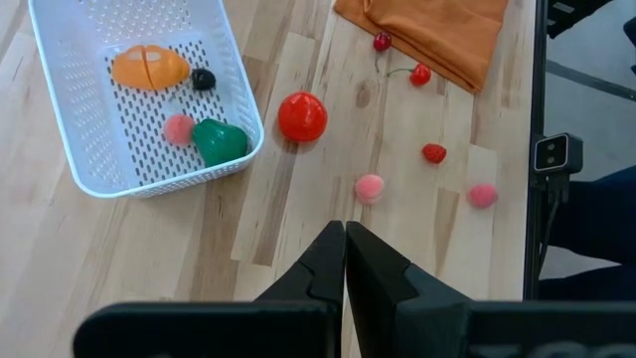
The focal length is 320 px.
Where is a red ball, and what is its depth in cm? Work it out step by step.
Location: (301, 110)
Opposite edges: (303, 91), (303, 141)
Size in pixels = 141 - 91 = 50 px
Actual size: about 5.3 cm
Distance = focal length * actual size / size in pixels = 320 * 5.3 / 50 = 33.9 cm
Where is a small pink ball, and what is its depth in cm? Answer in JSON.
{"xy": [482, 193], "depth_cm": 39.5}
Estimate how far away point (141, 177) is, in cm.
32.7
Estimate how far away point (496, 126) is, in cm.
44.2
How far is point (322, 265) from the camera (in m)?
0.073
